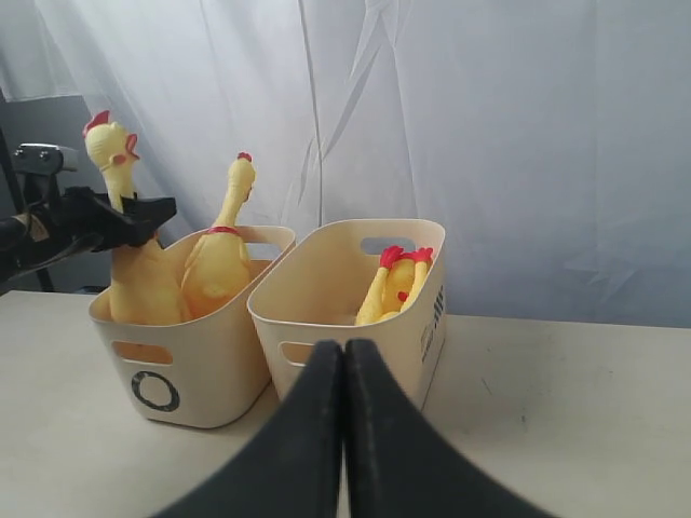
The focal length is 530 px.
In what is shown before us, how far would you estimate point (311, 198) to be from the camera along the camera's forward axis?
859mm

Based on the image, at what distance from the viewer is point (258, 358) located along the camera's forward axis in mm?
593

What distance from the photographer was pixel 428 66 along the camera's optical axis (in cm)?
69.6

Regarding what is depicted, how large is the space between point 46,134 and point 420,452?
47.15 inches

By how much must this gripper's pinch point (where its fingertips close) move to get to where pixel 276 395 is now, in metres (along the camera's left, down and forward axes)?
(0.076, 0.151, 0.493)

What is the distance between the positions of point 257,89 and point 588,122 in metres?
0.46

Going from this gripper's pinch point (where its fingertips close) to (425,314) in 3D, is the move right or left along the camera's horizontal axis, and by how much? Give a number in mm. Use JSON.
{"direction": "right", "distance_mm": 84}

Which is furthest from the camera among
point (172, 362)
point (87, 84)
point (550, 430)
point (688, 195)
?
point (87, 84)

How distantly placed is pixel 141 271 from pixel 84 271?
86.3 centimetres

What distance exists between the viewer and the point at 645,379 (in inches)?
21.62

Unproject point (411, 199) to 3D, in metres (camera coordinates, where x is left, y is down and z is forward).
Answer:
(-0.102, -0.056, 0.794)

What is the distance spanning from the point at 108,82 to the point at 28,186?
1.605 feet

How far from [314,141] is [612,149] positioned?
1.326 feet

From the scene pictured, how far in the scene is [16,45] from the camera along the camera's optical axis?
942mm

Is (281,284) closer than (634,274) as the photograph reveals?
Yes

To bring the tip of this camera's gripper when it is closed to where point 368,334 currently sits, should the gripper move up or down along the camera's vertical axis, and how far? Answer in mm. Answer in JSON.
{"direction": "down", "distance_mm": 53}

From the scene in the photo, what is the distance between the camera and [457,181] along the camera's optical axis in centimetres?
75.5

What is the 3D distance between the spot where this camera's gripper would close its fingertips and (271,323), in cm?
38.1

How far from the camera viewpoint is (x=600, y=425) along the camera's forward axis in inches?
19.84

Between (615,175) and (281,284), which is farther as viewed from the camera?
(615,175)

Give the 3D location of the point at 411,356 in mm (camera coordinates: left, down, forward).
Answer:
(-64, 114, 504)

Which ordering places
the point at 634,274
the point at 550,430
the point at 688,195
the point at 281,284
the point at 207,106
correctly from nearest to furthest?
the point at 550,430 < the point at 281,284 < the point at 688,195 < the point at 634,274 < the point at 207,106

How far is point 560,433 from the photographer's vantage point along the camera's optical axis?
0.50 meters

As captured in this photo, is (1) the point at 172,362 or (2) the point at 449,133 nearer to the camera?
(1) the point at 172,362

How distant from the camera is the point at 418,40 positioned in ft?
2.25

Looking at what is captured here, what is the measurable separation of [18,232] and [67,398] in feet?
1.04

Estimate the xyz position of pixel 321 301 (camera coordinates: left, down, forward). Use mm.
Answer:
(29, 84, 686)
